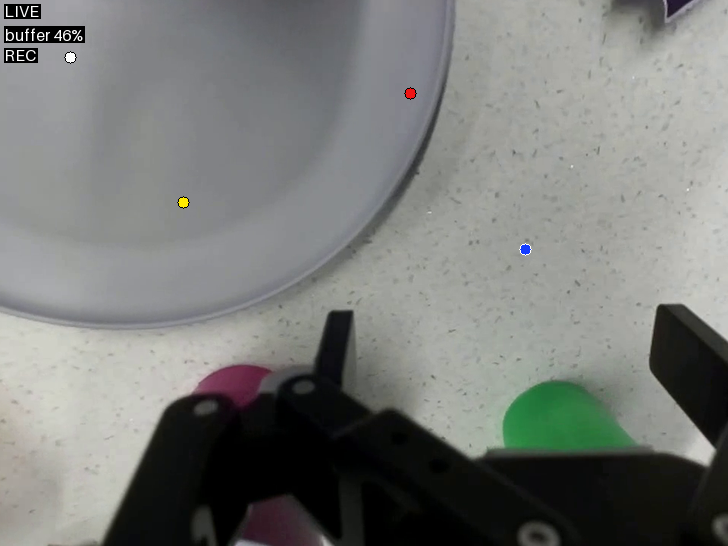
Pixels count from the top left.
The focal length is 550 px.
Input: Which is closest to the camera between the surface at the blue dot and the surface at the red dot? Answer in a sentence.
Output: Of the surface at the blue dot and the surface at the red dot, the lower depth value goes to the surface at the red dot.
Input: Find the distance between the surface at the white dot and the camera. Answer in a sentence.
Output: From the lens, the surface at the white dot is about 21.7 centimetres away.
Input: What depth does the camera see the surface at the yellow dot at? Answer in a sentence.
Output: The estimated depth of the surface at the yellow dot from the camera is 24.5 centimetres.
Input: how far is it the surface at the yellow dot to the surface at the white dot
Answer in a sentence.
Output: The distance from the surface at the yellow dot to the surface at the white dot is 6.7 centimetres.
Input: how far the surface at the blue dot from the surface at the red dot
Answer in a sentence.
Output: Going straight from the surface at the blue dot to the surface at the red dot covers 9.9 centimetres.
